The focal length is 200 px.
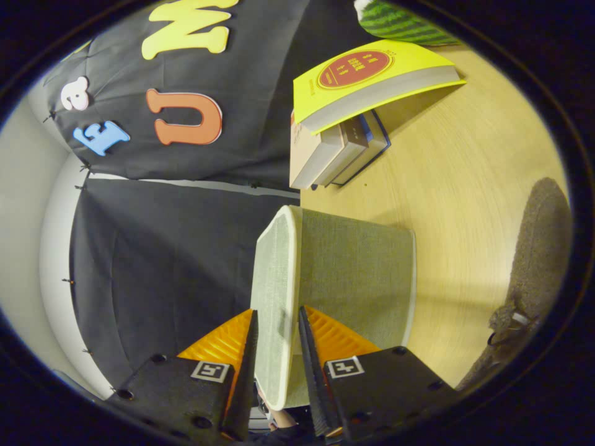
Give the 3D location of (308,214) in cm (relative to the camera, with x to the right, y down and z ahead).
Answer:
(0.9, -0.9, 17.1)

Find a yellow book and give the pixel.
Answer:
[367,78]

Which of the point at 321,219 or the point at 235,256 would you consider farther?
the point at 235,256

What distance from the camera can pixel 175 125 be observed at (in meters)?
0.58

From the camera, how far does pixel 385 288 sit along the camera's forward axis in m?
0.18

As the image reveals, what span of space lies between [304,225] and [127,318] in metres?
1.21

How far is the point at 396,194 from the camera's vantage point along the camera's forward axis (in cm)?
28.0

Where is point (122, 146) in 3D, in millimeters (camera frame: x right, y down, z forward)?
(-863, -459, 630)

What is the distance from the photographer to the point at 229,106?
513 mm

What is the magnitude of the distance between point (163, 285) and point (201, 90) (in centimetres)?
101.9

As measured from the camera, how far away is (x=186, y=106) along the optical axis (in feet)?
1.61

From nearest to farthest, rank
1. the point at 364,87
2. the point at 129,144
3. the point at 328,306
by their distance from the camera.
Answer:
the point at 328,306
the point at 364,87
the point at 129,144

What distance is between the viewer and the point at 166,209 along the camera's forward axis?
88.9 cm

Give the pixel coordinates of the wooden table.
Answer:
(466,186)

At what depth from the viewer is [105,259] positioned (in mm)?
704

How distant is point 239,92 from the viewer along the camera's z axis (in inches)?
17.89

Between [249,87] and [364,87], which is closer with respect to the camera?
[364,87]

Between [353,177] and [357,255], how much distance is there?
276mm

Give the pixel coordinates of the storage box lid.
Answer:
[277, 291]

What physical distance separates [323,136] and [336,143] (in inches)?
0.86
